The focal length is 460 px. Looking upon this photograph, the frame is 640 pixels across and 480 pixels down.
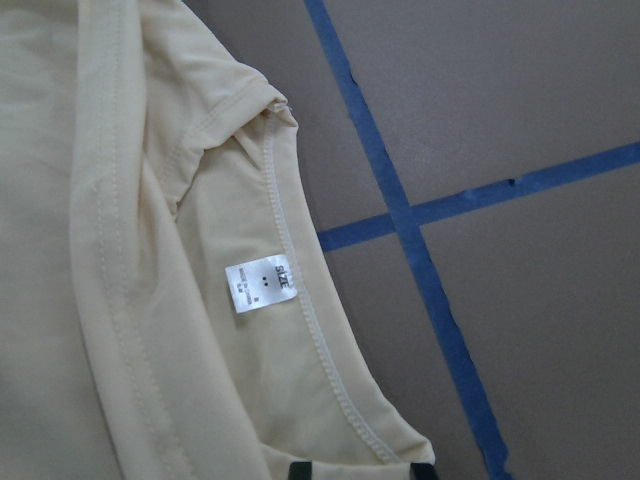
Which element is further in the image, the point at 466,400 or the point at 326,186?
the point at 326,186

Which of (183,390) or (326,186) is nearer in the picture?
(183,390)

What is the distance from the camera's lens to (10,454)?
17.5 centimetres

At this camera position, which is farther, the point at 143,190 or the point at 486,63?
the point at 486,63

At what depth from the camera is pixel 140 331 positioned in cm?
17.9

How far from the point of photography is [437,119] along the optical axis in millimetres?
224

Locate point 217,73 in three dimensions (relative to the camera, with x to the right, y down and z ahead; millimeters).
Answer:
(-53, -85, 237)

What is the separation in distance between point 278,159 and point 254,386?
0.337 feet

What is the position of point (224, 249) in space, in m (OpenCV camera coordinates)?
(-0.042, 0.005, 0.199)

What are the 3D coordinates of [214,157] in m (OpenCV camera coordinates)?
(-0.051, -0.039, 0.222)

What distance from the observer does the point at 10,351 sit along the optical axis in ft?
0.625

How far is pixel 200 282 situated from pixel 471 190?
12.5cm

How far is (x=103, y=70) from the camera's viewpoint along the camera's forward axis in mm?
226

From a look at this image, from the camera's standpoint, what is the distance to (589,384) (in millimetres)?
171

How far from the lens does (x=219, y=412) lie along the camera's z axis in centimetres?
16.3

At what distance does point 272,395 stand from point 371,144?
0.121 m

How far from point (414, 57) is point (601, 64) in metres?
0.093

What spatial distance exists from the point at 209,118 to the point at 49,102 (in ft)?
0.294

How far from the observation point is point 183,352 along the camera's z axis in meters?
0.173

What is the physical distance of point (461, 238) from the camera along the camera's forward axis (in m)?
0.198

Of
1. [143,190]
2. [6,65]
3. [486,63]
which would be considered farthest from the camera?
[6,65]

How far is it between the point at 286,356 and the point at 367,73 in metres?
0.148

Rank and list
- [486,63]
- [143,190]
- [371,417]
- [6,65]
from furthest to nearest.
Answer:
1. [6,65]
2. [486,63]
3. [143,190]
4. [371,417]
